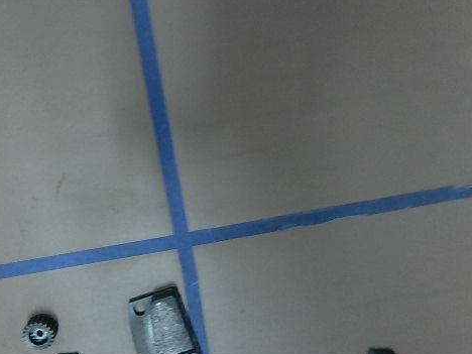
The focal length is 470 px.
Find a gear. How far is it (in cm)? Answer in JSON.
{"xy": [41, 329], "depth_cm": 31.2}
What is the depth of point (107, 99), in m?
0.283
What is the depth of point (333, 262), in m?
0.313
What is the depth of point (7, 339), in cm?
32.3
